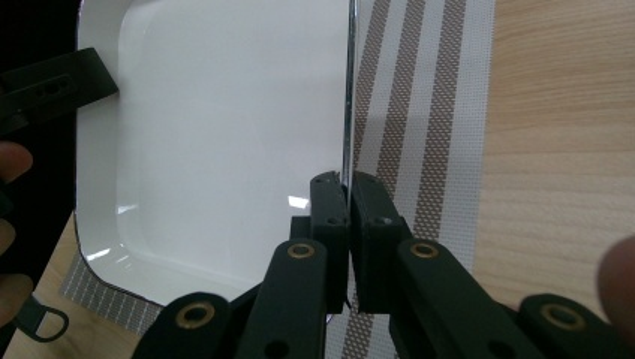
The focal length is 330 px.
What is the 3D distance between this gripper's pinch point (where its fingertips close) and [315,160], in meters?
0.030

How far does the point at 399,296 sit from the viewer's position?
0.074m

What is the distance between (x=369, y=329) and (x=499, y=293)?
0.179ft

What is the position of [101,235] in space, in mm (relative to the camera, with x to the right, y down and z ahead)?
(-125, 32, 188)

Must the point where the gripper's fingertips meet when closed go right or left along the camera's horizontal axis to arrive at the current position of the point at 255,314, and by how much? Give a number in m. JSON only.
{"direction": "left", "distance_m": 0.019}

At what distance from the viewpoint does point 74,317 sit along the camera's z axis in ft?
0.821

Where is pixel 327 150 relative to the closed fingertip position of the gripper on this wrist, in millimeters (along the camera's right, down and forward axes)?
(-5, -20, 20)

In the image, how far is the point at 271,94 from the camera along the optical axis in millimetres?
145

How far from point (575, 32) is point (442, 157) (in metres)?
0.080

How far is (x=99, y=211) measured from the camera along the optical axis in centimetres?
18.8

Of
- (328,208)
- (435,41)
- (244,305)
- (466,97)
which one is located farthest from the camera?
(435,41)

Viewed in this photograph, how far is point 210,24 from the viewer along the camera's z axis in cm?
15.9

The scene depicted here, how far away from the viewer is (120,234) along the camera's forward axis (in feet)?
0.630

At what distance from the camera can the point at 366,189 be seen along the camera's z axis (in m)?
0.097

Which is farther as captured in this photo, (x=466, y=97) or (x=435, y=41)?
(x=435, y=41)

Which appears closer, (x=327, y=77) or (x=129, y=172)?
(x=327, y=77)

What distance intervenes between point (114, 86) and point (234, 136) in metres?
0.072

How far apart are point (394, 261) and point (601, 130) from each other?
0.374ft

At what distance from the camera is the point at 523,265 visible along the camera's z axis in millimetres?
123

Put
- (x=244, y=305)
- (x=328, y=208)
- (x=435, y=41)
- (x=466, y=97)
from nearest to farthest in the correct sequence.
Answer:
(x=244, y=305), (x=328, y=208), (x=466, y=97), (x=435, y=41)

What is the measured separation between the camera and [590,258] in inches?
4.49

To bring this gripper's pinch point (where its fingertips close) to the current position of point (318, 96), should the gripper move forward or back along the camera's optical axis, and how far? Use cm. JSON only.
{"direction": "forward", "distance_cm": 2.1}

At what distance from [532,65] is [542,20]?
0.98 inches

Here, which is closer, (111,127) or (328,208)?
(328,208)

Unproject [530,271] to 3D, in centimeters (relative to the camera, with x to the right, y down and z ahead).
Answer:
(8.1, 3.4, 12.1)

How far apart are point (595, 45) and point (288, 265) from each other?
0.162m

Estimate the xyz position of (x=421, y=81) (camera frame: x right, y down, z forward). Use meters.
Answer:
(0.056, -0.053, 0.172)
